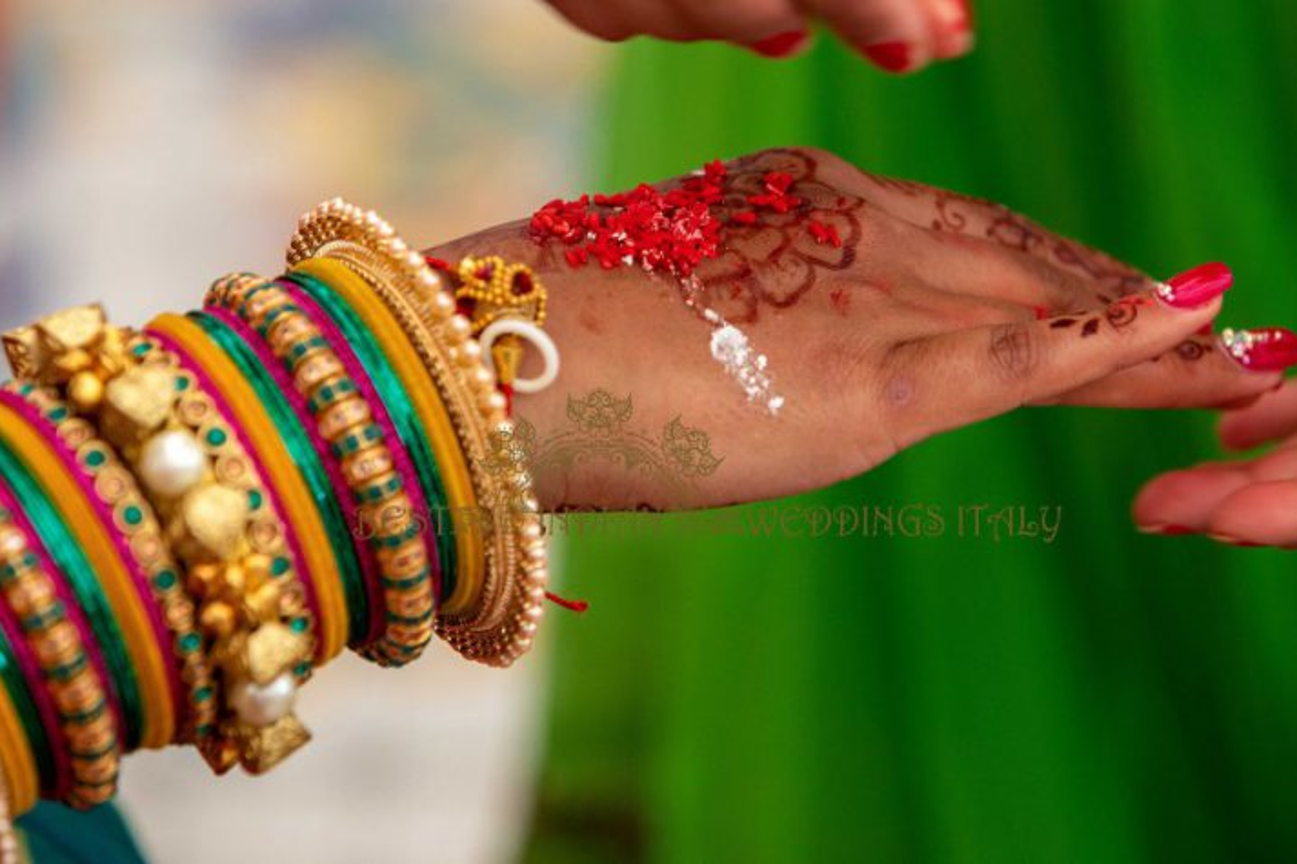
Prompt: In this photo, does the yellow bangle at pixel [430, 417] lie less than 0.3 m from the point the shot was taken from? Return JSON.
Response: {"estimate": false}

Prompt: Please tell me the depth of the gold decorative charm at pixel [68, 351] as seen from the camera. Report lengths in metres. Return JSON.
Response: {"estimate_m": 0.419}

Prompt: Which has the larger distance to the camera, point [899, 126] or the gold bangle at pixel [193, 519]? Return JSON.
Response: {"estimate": "point [899, 126]"}

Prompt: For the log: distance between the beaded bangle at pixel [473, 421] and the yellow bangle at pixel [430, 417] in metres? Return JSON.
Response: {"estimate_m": 0.008}

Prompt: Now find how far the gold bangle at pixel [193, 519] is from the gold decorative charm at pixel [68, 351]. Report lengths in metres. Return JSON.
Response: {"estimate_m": 0.036}

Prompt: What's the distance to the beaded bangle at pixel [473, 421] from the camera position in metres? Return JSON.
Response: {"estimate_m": 0.433}

